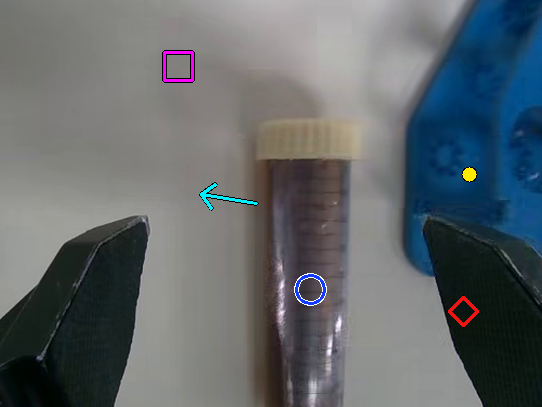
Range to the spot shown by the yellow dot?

167 mm

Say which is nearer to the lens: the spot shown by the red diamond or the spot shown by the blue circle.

the spot shown by the red diamond

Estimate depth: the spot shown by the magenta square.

145 mm

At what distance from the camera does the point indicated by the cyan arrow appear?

152 mm

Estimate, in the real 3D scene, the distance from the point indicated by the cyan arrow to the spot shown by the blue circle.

51 mm

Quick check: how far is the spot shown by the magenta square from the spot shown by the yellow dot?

116 mm

